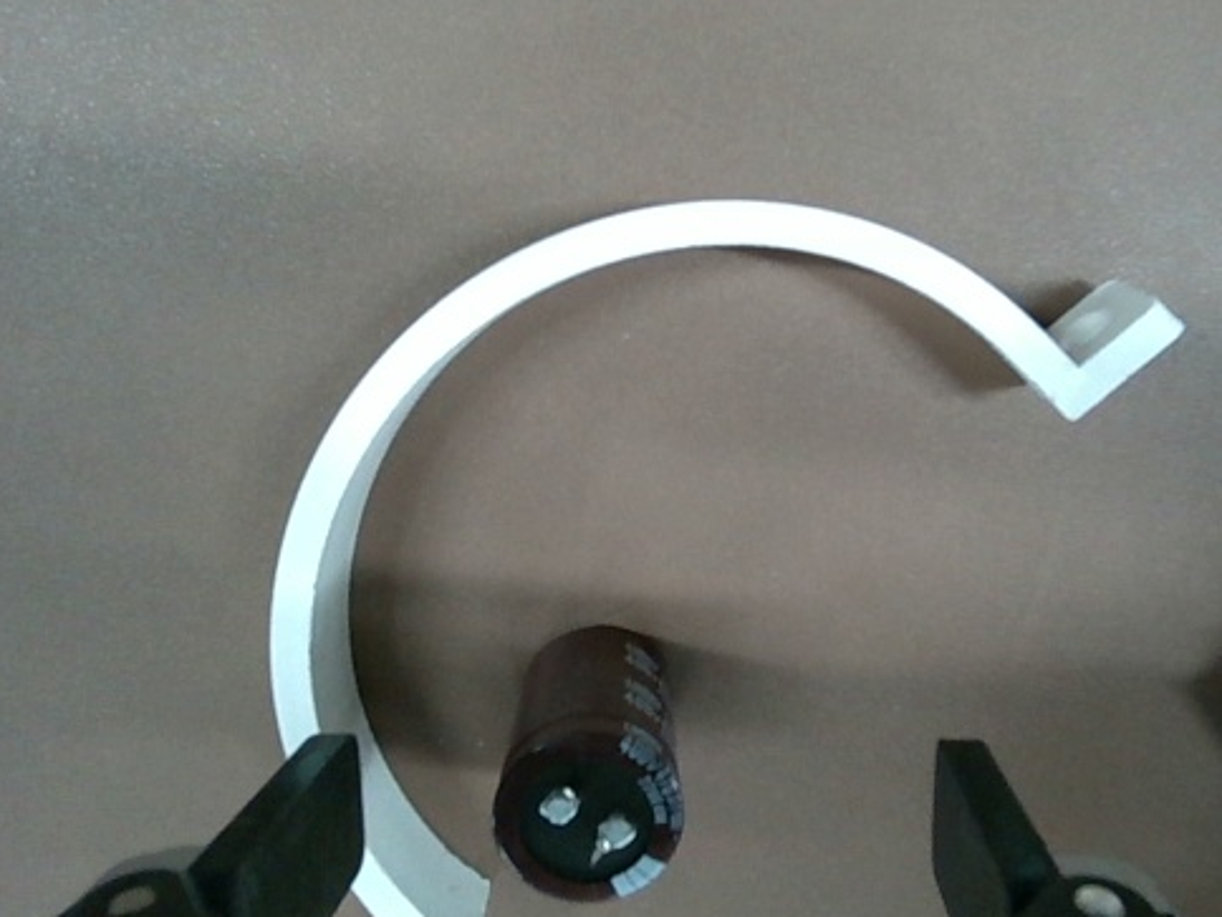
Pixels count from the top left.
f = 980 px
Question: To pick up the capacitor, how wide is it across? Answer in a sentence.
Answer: I'd estimate 27 mm.

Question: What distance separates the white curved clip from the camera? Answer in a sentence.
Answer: That's 180 mm.

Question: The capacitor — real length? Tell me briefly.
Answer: Maybe 49 mm.

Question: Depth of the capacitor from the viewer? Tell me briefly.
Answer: Roughly 153 mm from the viewpoint.

